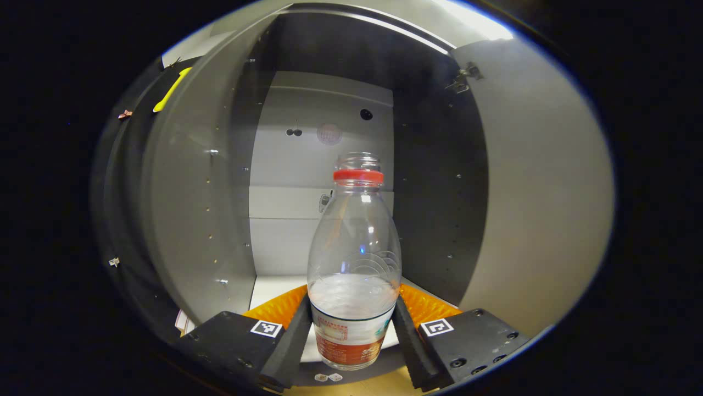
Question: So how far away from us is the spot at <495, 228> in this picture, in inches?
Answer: 7.5 in

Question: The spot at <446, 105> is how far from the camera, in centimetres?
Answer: 26.9 cm

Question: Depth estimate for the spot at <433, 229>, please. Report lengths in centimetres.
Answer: 32.5 cm

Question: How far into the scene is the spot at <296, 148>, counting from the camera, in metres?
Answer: 0.381 m

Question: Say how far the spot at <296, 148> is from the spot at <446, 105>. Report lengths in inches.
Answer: 13.8 in

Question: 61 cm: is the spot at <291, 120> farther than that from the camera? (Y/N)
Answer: N

